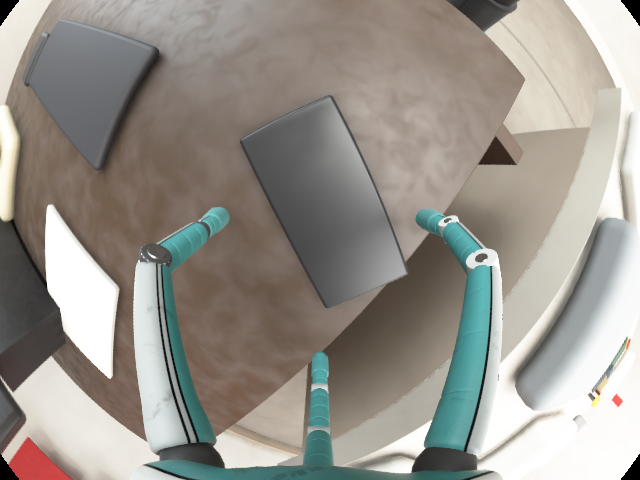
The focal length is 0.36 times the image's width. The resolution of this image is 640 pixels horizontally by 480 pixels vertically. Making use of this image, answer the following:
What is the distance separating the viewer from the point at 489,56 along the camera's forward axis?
0.150 m

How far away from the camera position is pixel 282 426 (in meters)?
1.440

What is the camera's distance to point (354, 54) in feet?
0.531

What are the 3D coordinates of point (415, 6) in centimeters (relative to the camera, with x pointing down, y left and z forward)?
(-24.6, -10.1, 13.9)

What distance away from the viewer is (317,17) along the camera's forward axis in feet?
0.491

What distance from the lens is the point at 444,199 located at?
198 millimetres

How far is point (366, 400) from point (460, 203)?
556 mm

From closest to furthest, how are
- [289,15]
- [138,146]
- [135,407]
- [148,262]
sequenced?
[148,262] → [289,15] → [138,146] → [135,407]

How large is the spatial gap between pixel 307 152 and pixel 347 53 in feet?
0.345

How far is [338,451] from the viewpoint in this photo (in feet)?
1.140

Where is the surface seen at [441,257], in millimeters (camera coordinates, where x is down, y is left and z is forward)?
(43, -298, 515)

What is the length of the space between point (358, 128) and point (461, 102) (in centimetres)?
11.4

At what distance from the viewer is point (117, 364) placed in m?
0.283

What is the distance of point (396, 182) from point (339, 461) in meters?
0.524

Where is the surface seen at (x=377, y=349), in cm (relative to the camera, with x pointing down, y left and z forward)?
(26.6, -14.0, 51.0)

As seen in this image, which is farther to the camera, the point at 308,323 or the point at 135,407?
the point at 135,407

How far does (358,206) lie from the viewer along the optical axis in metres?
0.193

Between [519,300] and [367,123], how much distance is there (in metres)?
0.342

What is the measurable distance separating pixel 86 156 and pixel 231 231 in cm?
22.5

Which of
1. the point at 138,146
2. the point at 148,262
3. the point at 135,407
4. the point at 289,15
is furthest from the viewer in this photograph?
the point at 135,407

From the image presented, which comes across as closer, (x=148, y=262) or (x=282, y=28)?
(x=148, y=262)

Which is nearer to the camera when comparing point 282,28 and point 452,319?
point 282,28

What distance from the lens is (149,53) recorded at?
13.9 centimetres
